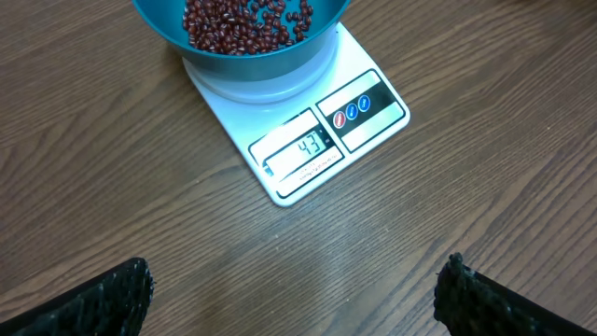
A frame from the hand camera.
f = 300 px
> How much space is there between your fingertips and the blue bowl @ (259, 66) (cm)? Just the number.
15.9
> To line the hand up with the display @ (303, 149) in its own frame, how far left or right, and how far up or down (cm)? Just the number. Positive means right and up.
(0.4, -3.0)
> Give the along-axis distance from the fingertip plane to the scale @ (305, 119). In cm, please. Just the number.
19.1
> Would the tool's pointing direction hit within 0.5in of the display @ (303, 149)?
no
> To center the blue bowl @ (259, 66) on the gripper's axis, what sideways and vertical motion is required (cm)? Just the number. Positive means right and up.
(-2.8, 4.3)
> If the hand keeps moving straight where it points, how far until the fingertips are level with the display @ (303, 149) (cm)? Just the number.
17.6
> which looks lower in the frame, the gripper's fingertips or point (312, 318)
point (312, 318)
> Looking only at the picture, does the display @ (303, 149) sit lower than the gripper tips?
no
